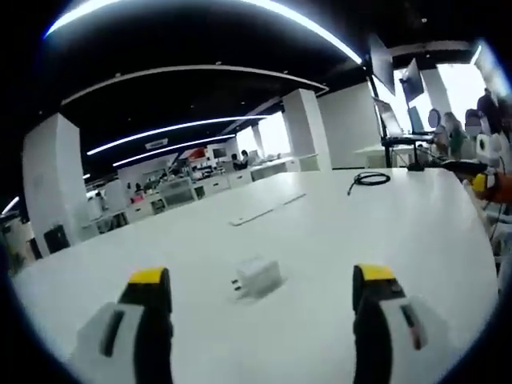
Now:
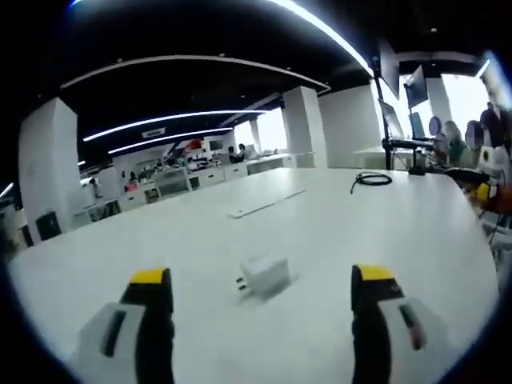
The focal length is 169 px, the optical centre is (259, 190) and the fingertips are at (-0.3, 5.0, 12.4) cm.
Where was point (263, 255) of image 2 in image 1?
[257, 258]
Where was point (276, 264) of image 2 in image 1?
[267, 265]
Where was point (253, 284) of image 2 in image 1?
[247, 285]
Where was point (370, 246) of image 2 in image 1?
[369, 246]
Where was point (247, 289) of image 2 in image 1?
[242, 290]
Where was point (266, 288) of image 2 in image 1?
[259, 288]
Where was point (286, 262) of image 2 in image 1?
[276, 263]
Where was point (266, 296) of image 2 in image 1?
[259, 296]
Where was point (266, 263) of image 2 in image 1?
[258, 265]
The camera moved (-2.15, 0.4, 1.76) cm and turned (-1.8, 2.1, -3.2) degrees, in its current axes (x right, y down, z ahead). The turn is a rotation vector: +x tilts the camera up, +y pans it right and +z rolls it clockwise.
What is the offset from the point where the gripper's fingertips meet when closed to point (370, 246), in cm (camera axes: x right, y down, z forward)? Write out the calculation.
Same point in image 1: (369, 246)
Lens distortion: too large to triangulate
Depth: about 21.0 cm
Right of the camera: about 17.2 cm
Down from the camera: about 8.5 cm
Offset = (right, down, depth) - fingertips = (17.2, 8.5, 21.0) - (-0.3, 5.0, 12.4) = (17.5, 3.5, 8.6) cm
Is that point where the fingertips would close? no
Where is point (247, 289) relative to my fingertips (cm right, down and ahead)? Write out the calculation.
Same point in image 1: (242, 290)
Lens distortion: too large to triangulate
Depth: about 18.6 cm
Right of the camera: about -1.4 cm
Down from the camera: about 12.3 cm
Offset = (right, down, depth) - fingertips = (-1.4, 12.3, 18.6) - (-0.3, 5.0, 12.4) = (-1.1, 7.3, 6.2) cm
Is that point where the fingertips would close? no
